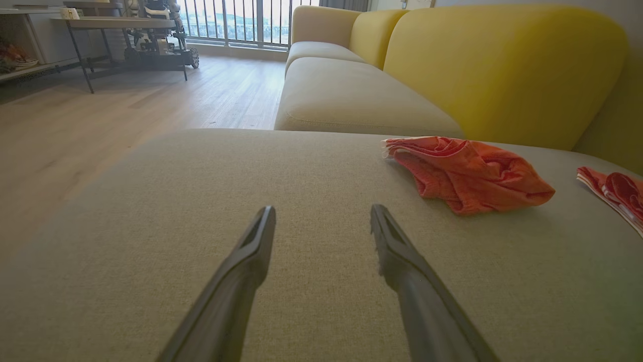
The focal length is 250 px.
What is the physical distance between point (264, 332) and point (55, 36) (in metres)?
2.521

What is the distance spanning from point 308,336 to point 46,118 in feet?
6.157

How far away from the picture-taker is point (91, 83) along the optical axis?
180.6 cm

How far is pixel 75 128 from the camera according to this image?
1.200 metres

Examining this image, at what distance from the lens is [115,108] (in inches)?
57.02

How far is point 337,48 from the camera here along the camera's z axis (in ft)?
6.504

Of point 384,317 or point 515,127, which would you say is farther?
point 515,127

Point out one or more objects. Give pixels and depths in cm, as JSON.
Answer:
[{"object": "yellow backrest", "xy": [502, 61], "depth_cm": 64.3}, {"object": "garment", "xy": [462, 176], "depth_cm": 28.7}]

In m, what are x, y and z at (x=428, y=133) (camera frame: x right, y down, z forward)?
(0.315, -0.112, 0.711)

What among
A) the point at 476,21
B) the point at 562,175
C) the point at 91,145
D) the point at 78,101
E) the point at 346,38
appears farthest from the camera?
the point at 346,38

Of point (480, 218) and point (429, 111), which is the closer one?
point (480, 218)

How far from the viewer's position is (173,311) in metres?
0.184

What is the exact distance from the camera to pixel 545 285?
22.7 centimetres

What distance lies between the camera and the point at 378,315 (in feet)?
0.647

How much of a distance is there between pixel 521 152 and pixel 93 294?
672 millimetres

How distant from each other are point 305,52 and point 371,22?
53.2 centimetres

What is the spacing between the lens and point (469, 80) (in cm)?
76.1

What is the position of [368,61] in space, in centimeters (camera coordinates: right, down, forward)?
(35.1, -79.3, 175.4)
